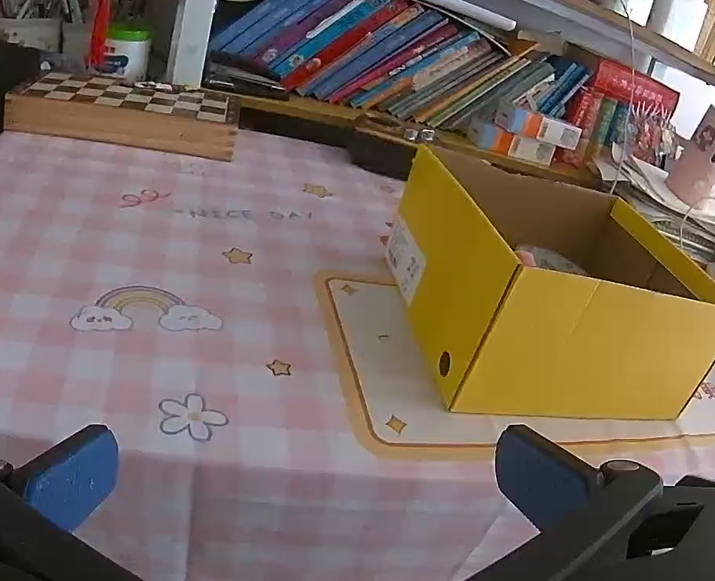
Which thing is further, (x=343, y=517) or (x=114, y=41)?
(x=114, y=41)

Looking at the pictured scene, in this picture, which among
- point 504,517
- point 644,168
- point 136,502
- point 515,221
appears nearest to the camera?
point 136,502

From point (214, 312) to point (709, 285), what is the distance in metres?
0.413

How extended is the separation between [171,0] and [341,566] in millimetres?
922

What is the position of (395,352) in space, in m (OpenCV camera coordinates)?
(0.028, 0.047, 0.440)

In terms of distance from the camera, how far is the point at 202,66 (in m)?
0.750

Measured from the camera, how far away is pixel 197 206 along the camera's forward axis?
554mm

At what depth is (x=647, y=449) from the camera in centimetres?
42.0

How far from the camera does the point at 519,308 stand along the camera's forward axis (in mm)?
354

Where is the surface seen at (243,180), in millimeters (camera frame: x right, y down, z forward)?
(-126, -122, 637)

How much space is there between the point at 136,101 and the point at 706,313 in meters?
0.642

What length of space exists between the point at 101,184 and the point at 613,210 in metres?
0.531

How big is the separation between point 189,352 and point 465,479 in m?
0.195

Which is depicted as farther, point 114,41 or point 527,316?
point 114,41

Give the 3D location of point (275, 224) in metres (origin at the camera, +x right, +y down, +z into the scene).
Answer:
(-0.079, -0.064, 0.566)

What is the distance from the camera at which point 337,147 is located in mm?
836

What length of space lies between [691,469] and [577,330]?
0.596ft

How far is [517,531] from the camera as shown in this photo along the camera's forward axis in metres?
0.385

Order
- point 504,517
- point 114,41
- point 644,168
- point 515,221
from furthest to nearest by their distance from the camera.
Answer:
point 644,168 → point 114,41 → point 515,221 → point 504,517

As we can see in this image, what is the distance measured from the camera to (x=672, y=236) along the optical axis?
81.0cm

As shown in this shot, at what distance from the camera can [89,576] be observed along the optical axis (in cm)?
6.1

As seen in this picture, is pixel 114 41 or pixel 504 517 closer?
pixel 504 517

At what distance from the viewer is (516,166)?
93.2 cm
